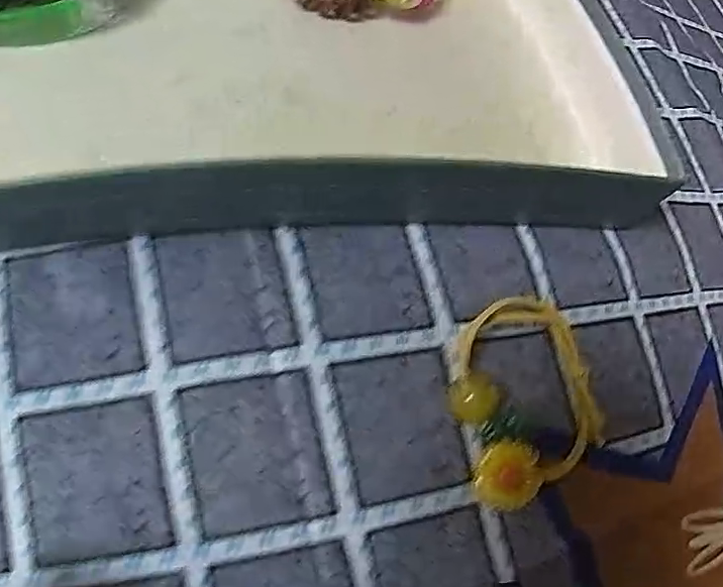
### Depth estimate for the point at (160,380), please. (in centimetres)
Roughly 14.3 centimetres from the viewpoint.

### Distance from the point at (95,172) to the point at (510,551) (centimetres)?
~14.0 centimetres

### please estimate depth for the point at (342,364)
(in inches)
Depth: 6.3 inches.

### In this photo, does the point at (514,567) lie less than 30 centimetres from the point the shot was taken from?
yes

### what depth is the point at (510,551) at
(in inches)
Somewhere near 6.1 inches.

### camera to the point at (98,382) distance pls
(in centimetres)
13.9 centimetres or so.

